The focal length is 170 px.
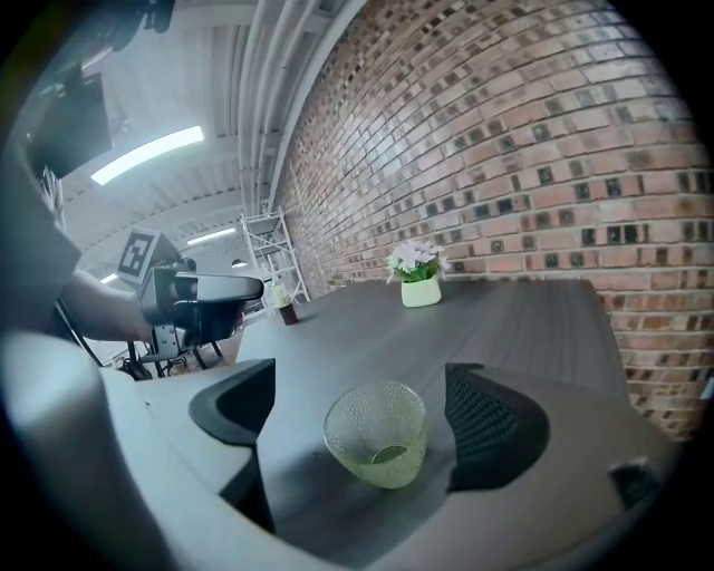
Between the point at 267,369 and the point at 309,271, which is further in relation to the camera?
the point at 309,271

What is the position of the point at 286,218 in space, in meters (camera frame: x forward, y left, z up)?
(2.363, 1.086, 0.982)

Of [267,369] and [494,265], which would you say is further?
[494,265]

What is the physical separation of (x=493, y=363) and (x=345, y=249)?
3.769 feet

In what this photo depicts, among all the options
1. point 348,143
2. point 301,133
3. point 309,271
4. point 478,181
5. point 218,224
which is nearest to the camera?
point 478,181

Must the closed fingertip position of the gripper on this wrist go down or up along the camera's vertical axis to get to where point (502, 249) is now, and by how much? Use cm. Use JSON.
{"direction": "up", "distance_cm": 16.0}

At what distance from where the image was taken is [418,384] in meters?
0.225

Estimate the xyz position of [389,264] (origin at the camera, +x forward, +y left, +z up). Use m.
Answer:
(0.531, -0.105, 0.056)

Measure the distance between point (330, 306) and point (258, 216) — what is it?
2.253 m

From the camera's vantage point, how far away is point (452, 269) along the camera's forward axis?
2.026ft

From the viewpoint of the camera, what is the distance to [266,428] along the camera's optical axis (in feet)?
0.646

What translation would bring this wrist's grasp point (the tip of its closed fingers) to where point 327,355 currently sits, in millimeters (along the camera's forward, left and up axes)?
(276, 65, -123)

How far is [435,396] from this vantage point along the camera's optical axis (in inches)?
7.59

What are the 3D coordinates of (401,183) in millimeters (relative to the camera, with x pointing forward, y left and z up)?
(665, -193, 435)

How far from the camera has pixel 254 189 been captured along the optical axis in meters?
2.436

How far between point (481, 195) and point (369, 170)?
0.567m

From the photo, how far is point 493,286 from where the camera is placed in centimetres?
45.0

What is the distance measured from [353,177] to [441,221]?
23.69 inches

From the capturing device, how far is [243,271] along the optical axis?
14.585ft

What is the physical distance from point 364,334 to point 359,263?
2.485 feet

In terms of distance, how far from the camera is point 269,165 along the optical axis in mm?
2385

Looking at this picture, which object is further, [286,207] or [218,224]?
[218,224]

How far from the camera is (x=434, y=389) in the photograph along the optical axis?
0.673 ft

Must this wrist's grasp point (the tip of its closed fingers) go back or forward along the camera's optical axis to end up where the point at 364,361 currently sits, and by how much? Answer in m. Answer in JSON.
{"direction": "forward", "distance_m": 0.215}

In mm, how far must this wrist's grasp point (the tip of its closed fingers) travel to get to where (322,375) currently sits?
254

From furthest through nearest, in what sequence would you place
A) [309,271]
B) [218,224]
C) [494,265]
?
[218,224]
[309,271]
[494,265]

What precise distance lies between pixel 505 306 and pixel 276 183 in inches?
119.98
